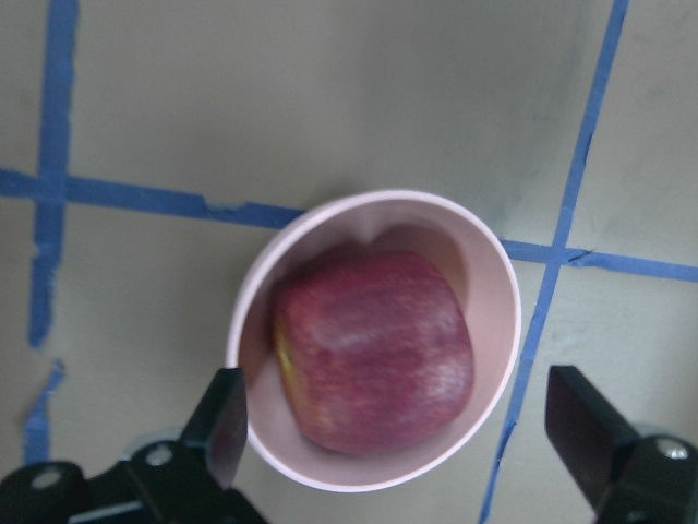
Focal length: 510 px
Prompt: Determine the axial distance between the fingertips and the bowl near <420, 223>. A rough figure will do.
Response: approximately 6 centimeters

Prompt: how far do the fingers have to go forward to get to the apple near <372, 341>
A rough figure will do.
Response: approximately 3 centimeters

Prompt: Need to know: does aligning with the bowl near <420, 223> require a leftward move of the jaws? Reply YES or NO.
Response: NO

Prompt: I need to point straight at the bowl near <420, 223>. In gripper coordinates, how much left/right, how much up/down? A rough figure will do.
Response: right by 1 centimeter and up by 4 centimeters

